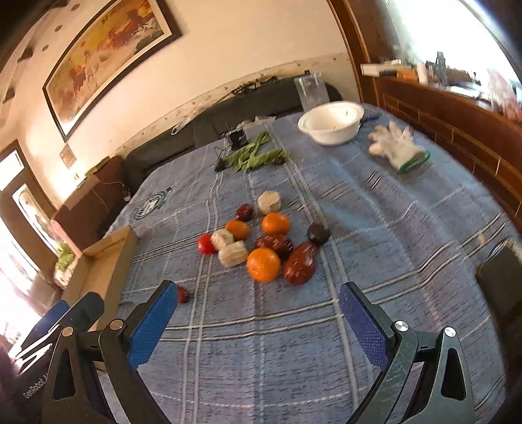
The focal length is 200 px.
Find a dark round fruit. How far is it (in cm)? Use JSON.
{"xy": [318, 234], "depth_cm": 21.1}
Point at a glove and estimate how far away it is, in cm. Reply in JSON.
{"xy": [394, 143], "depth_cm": 26.6}
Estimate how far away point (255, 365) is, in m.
0.143
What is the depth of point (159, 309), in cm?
8.3
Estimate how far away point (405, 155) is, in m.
0.242
